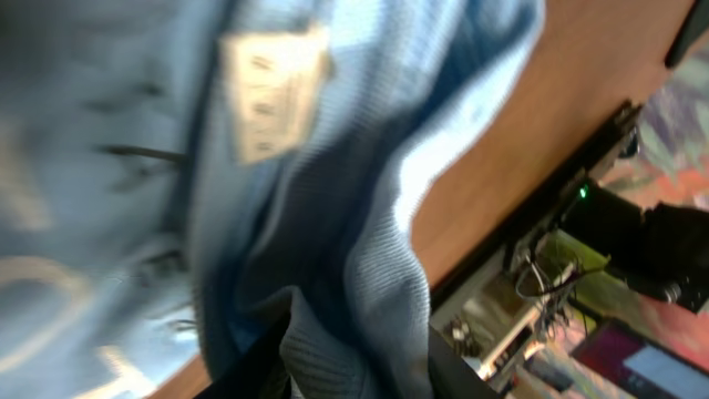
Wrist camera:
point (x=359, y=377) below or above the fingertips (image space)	below
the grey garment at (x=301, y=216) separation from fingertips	45mm
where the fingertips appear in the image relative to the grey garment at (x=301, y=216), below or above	below
